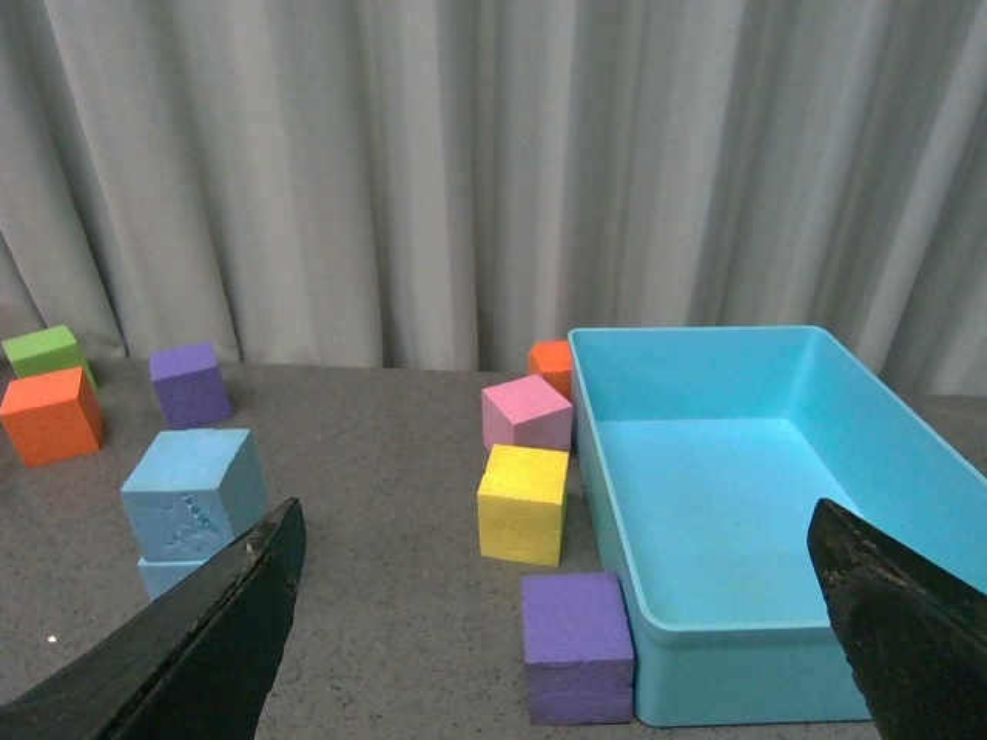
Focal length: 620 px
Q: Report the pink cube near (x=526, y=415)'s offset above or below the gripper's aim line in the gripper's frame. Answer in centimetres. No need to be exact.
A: It's 21 centimetres down.
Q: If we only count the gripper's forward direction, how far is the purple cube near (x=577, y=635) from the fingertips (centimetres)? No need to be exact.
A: About 14 centimetres.
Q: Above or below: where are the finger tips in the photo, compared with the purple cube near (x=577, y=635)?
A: The finger tips appear above the purple cube near (x=577, y=635) in the photo.
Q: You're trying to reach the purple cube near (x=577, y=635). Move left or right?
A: Right for the purple cube near (x=577, y=635).
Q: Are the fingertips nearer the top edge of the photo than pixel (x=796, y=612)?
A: Yes.
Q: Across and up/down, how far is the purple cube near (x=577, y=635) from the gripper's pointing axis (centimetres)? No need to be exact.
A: It's 4 centimetres right and 22 centimetres down.
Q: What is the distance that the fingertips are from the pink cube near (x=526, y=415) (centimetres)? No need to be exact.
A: Close to 41 centimetres.
